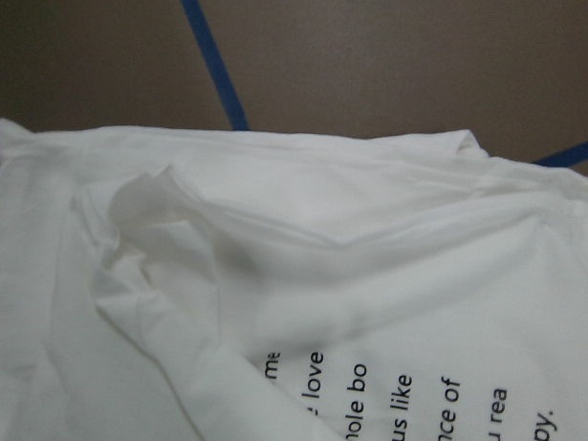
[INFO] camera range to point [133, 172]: 24.3 centimetres
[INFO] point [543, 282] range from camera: 23.4 centimetres
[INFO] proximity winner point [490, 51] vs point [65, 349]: Point [65, 349]
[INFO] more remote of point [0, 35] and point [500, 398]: Point [0, 35]
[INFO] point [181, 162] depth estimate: 24.5 centimetres
